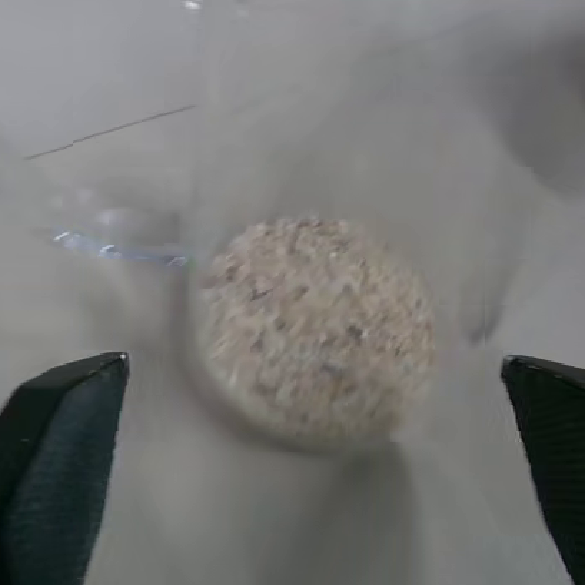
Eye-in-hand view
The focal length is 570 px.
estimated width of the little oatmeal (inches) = 2.3
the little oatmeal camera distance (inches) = 5.2
